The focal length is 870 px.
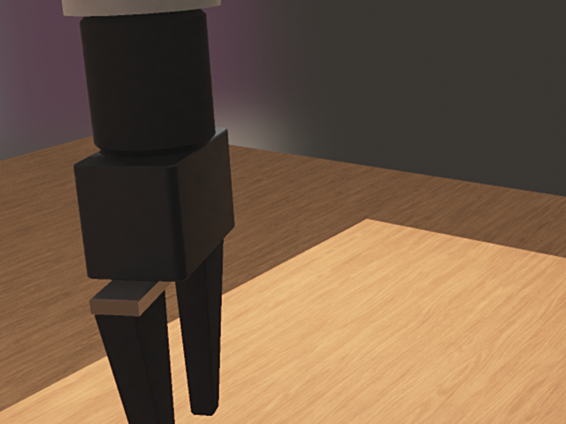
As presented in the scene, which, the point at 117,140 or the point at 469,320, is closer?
the point at 117,140

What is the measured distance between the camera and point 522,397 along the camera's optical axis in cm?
104.0

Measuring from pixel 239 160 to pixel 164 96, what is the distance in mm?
5202

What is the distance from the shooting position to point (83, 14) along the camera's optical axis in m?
0.293

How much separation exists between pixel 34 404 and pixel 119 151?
84.0cm

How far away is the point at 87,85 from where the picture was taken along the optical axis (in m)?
0.313

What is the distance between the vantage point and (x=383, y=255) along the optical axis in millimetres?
1490

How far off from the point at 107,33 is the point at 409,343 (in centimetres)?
94.6

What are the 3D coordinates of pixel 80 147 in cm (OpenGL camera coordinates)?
(-138.4, 43.9, -596.5)

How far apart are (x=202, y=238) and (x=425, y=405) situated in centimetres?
76.8

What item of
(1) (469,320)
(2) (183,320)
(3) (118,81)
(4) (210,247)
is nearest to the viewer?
(3) (118,81)

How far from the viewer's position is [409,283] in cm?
137.2

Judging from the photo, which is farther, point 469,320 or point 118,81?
point 469,320

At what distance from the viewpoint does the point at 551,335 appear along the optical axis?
3.898 ft

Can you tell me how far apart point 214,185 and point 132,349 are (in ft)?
0.238

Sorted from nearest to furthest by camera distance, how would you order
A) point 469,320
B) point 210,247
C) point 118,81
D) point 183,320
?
point 118,81, point 210,247, point 183,320, point 469,320

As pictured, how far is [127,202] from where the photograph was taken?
30.1 cm

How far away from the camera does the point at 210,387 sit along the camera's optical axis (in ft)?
1.251

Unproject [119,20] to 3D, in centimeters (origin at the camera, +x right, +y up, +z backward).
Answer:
(-5.5, 6.5, -29.5)

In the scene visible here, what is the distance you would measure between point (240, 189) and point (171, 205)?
4600 millimetres

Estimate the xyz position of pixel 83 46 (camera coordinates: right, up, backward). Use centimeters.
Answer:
(-7.1, 5.9, -30.9)

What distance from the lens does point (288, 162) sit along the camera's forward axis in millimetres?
5384

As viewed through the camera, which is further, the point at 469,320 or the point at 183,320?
the point at 469,320
